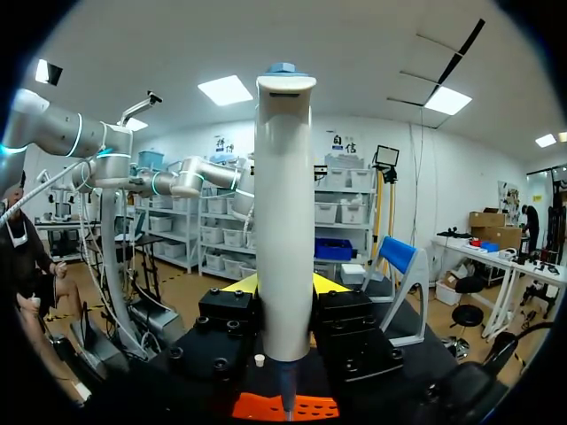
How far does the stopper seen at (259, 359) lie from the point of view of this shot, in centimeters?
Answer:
Roughly 29.4 centimeters.
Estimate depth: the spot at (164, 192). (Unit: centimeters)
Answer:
The spot at (164, 192) sits about 75.2 centimeters away.
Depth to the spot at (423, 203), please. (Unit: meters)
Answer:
Close to 2.367 meters.
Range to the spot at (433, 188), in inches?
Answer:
Looks like 91.7 inches.
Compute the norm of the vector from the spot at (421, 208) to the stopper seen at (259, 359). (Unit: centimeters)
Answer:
About 299.8 centimeters.
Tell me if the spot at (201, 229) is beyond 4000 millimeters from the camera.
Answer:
No.
